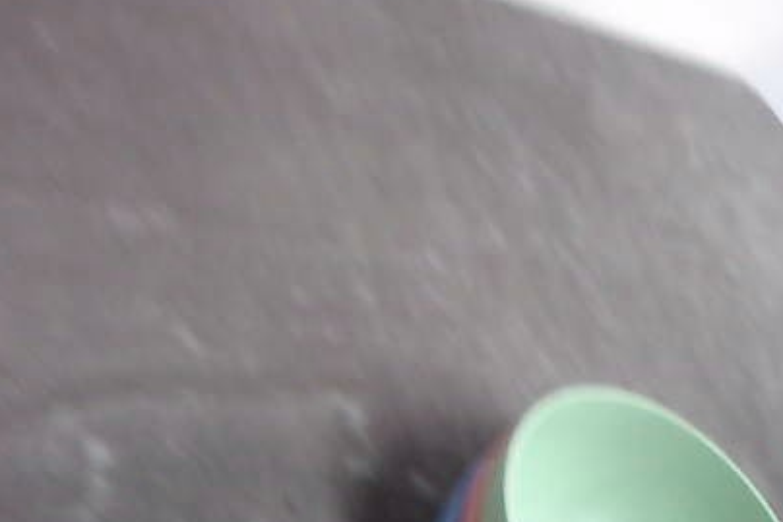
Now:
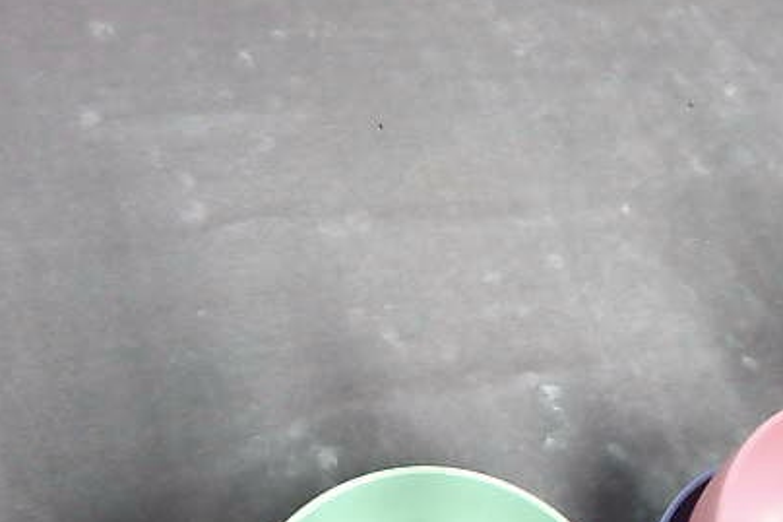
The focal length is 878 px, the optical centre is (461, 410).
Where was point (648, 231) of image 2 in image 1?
[450, 279]
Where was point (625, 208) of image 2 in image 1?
[429, 254]
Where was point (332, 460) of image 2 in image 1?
[107, 456]
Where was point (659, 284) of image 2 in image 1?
[460, 329]
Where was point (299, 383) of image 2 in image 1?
[72, 366]
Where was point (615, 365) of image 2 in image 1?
[418, 398]
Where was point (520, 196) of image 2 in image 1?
[328, 223]
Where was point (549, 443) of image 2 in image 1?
[351, 465]
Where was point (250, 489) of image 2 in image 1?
[0, 478]
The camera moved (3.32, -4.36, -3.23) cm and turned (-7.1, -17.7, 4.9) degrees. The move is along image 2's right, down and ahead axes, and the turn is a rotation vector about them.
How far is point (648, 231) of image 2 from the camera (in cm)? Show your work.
In image 1: (450, 279)
Lens distortion: small
Corrected for the turn = (450, 279) rotated by (7.1, 17.7, -4.9) degrees = (716, 145)
Disparity in y = 145 - 231 = -86 px
Pixels from centre = 145 - 410 = -265 px
Depth = (focal length * move down - pixels from centre * move ahead) / disparity = (878 * (-4.36) - (-265) * (-3.23)) / (-86) = (-3828.08 - 855.95) / (-86) = -4684.03 / (-86) = 54.5 cm
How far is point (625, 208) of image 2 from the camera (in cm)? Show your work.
In image 1: (429, 254)
Lens distortion: small
Corrected for the turn = (429, 254) rotated by (7.1, 17.7, -4.9) degrees = (690, 122)
Disparity in y = 122 - 208 = -86 px
Pixels from centre = 122 - 410 = -288 px
Depth = (focal length * move down - pixels from centre * move ahead) / disparity = (878 * (-4.36) - (-288) * (-3.23)) / (-86) = (-3828.08 - 930.24) / (-86) = -4758.32 / (-86) = 55.3 cm
